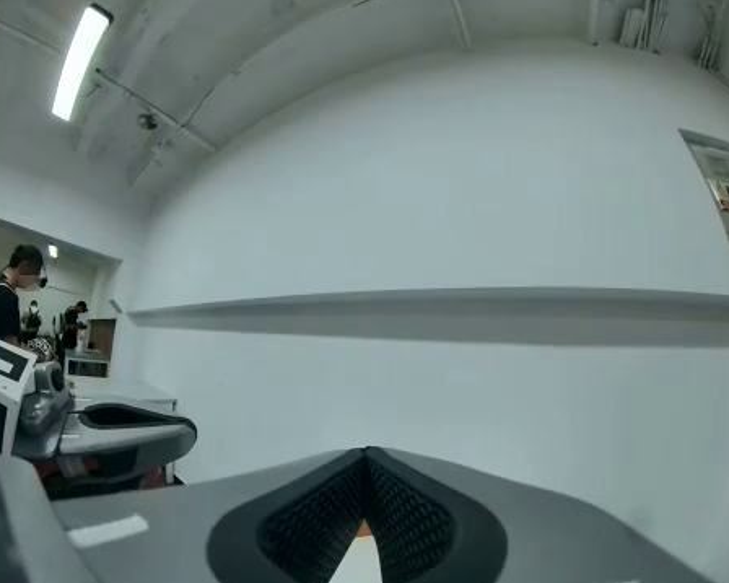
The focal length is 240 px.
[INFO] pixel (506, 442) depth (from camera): 64 centimeters
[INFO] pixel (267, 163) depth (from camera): 154 centimeters
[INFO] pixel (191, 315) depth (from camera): 174 centimeters
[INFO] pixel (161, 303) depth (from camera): 177 centimeters
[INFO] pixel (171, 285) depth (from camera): 174 centimeters
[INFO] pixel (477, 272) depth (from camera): 72 centimeters
